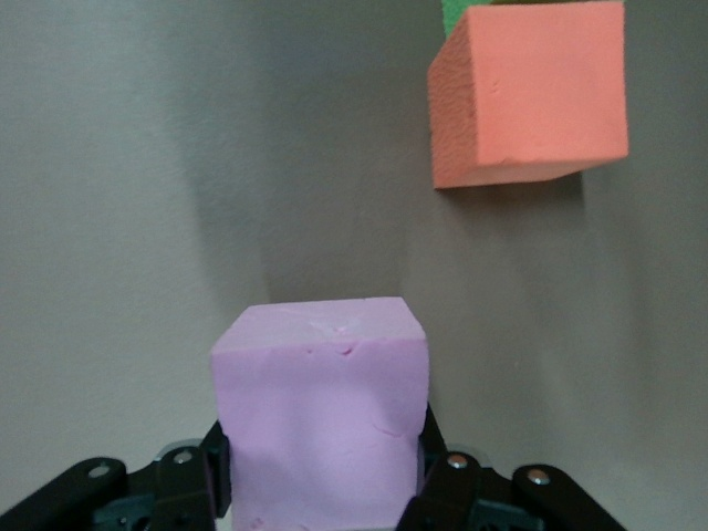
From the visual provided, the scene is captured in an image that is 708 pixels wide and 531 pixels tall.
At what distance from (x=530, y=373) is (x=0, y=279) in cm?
26.2

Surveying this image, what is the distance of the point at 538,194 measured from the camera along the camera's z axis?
0.716 feet

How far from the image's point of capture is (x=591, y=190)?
22.3cm

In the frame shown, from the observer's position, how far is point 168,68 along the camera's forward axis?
197mm

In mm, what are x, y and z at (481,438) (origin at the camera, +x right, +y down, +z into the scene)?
(66, 90, 227)

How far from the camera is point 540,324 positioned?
22.5 centimetres

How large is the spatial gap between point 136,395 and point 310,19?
0.198 m

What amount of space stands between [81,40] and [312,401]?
0.633 ft

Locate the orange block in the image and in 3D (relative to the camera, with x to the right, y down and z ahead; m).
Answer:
[530, 95], at (0.065, -0.066, 0.161)

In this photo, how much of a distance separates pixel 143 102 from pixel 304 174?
0.080 m

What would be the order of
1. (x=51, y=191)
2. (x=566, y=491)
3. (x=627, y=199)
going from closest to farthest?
(x=566, y=491) < (x=51, y=191) < (x=627, y=199)

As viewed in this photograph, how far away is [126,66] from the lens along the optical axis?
19.5 cm

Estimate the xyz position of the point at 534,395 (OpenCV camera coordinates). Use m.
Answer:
(0.095, 0.067, 0.229)

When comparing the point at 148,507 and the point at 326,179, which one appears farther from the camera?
the point at 326,179

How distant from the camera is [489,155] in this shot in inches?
6.35

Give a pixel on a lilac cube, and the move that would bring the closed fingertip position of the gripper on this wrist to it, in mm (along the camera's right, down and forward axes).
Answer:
(321, 419), offset (0, -20, -42)

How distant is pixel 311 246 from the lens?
21.0 centimetres

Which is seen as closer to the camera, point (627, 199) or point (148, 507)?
point (148, 507)

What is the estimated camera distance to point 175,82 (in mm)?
198
